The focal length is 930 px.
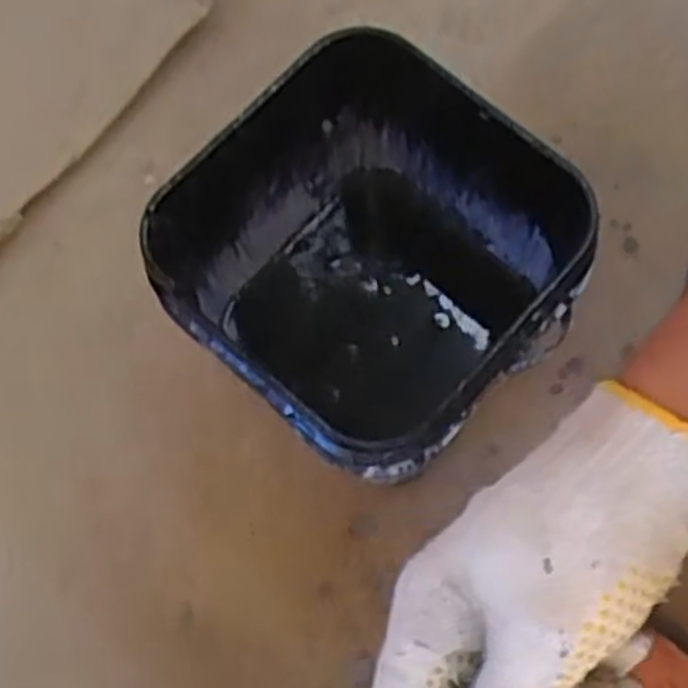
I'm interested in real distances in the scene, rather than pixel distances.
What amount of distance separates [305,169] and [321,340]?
0.115 meters

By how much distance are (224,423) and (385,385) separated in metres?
0.123

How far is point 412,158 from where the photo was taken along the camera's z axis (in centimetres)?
64.6

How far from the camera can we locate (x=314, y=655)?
62.2 centimetres

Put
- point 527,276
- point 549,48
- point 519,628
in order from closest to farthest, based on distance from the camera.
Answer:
point 519,628 < point 527,276 < point 549,48

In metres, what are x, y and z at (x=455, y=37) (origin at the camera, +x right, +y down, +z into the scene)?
(0.092, -0.253, 0.771)

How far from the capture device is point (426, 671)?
0.307 metres

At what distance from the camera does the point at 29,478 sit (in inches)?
26.13

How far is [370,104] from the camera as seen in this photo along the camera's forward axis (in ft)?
1.980

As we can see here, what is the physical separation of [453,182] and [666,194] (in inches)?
8.39

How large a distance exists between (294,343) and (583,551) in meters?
0.368

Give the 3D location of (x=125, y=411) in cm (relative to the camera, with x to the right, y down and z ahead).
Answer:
(-15.6, 4.8, 68.0)

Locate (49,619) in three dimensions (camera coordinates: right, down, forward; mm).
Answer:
(-196, 185, 636)

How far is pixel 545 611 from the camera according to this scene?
0.913 feet

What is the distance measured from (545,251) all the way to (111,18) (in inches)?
15.08

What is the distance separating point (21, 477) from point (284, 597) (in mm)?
202

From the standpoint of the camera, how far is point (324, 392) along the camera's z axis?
63.3cm

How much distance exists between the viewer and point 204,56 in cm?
77.4

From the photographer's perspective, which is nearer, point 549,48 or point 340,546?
point 340,546

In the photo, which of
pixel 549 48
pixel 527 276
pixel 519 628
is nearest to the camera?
pixel 519 628

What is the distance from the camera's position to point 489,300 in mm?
642

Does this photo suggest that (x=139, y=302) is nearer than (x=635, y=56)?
Yes
